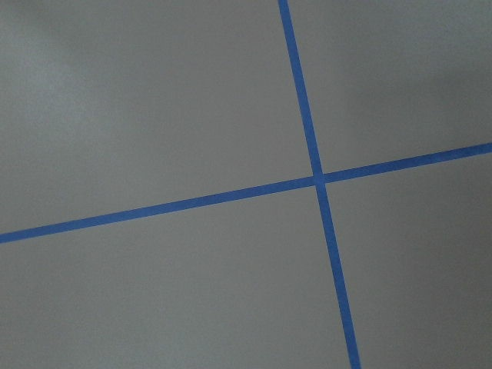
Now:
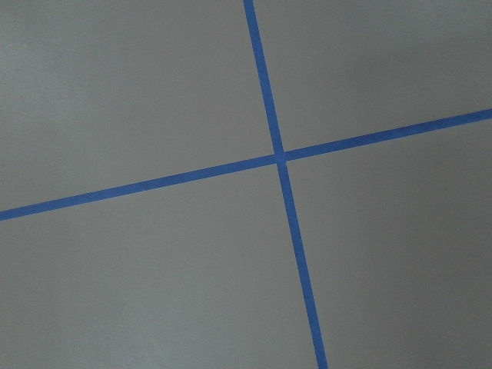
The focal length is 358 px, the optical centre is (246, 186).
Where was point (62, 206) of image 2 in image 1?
[97, 224]
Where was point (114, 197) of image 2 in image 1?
[150, 216]
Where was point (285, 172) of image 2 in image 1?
[324, 194]
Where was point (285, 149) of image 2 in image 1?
[324, 171]
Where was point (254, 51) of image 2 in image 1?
[294, 77]
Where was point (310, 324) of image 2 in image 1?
[348, 349]
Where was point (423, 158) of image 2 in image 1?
[459, 183]
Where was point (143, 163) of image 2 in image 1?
[181, 182]
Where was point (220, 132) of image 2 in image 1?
[259, 154]
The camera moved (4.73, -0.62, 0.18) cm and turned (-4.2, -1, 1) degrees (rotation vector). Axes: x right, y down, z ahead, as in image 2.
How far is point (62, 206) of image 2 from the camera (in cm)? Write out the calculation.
In image 1: (97, 224)
Lens distortion: small
Without the rotation = (97, 224) rotated by (4.2, 1, -1) degrees = (105, 200)
Parallax in x = 105 − 62 = 43 px
Pixels from centre = 105 − 246 = -141 px
Depth = (focal length × move right − pixels from centre × move ahead) / parallax = (358 × 4.73 − (-141) × 0.18) / 43 = (1693.34 − (-25.38)) / 43 = 1718.72 / 43 = 40.0 cm
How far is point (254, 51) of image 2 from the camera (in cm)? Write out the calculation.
In image 1: (294, 77)
Lens distortion: small
Without the rotation = (294, 77) rotated by (4.2, 1, -1) degrees = (300, 46)
Parallax in x = 300 − 254 = 46 px
Pixels from centre = 300 − 246 = 54 px
Depth = (focal length × move right − pixels from centre × move ahead) / parallax = (358 × 4.73 − 54 × 0.18) / 46 = (1693.34 − 9.72) / 46 = 1683.62 / 46 = 36.6 cm
